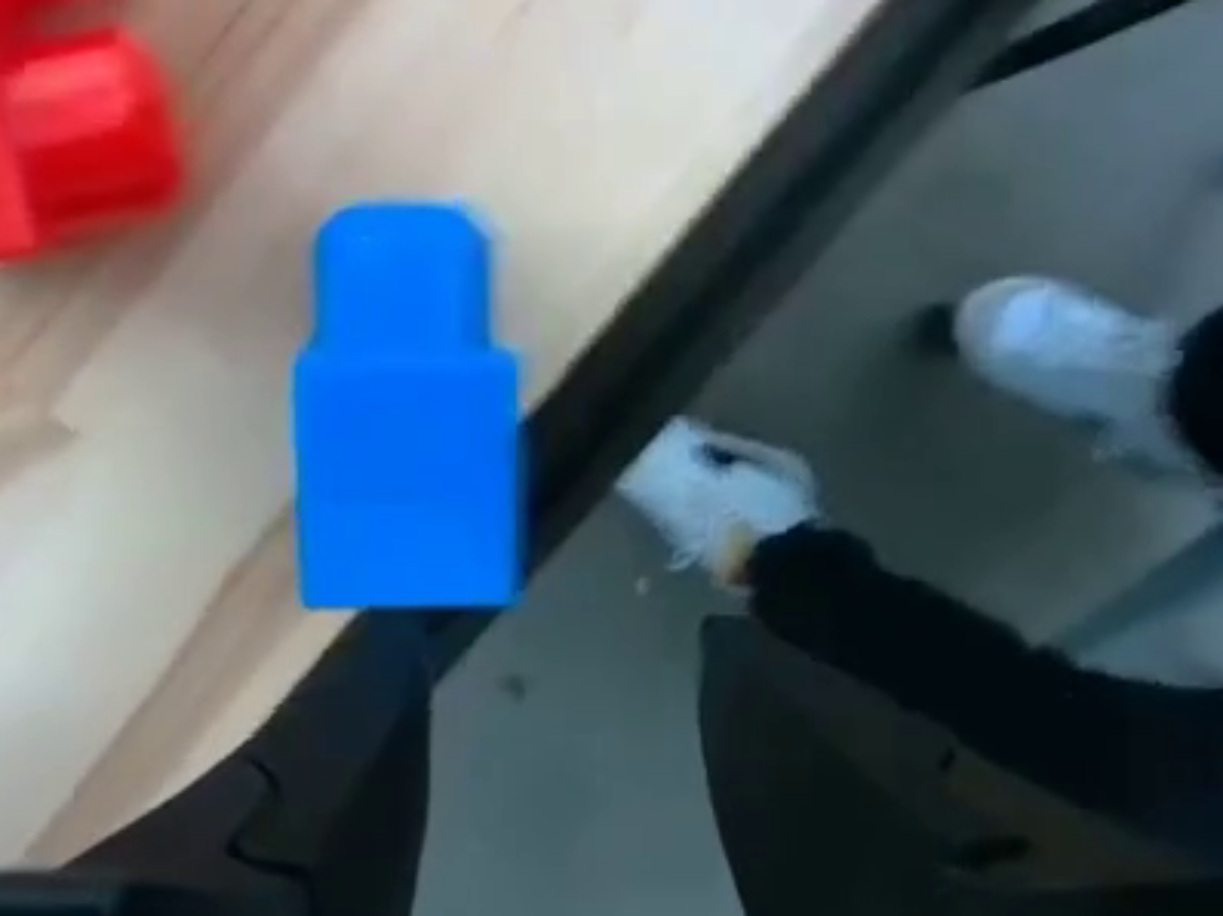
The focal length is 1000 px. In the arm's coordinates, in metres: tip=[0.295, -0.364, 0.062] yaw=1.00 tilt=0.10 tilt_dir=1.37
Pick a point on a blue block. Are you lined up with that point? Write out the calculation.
Blue block: at (410, 382)
Spot straight below the gripper: (524, 543)
Error right in the image ≈ -0.016 m
Error up in the image ≈ 0.023 m
Image right, in the arm's axes = (cos(yaw), sin(yaw)) = (cos(1.00), sin(1.00)) = (0.540, 0.841)
Image up, in the arm's axes = (-sin(yaw), cos(yaw)) = (-0.841, 0.540)
Move = error right × image right + error up × image up = -0.016 × (0.540, 0.841) + 0.023 × (-0.841, 0.540) = (-0.028, -0.001) m
New position = tip + move = (0.295, -0.364) + (-0.028, -0.001) = (0.267, -0.365) m
Distance to move = √((-0.028)² + (-0.001)²) = 0.028 m
Lined up (within 0.02 m)? 0.028 ≥ 0.02, so no
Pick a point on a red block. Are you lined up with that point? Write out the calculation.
Red block: at (13, 124)
Spot straight below the gripper: (524, 543)
Error right in the image ≈ -0.066 m
Error up in the image ≈ 0.058 m
Image right, in the arm's axes = (cos(yaw), sin(yaw)) = (cos(1.00), sin(1.00)) = (0.540, 0.841)
Image up, in the arm's axes = (-sin(yaw), cos(yaw)) = (-0.841, 0.540)
Move = error right × image right + error up × image up = -0.066 × (0.540, 0.841) + 0.058 × (-0.841, 0.540) = (-0.084, -0.024) m
New position = tip + move = (0.295, -0.364) + (-0.084, -0.024) = (0.211, -0.388) m
Distance to move = √((-0.084)² + (-0.024)²) = 0.087 m
Lined up (within 0.02 m)? 0.087 ≥ 0.02, so no
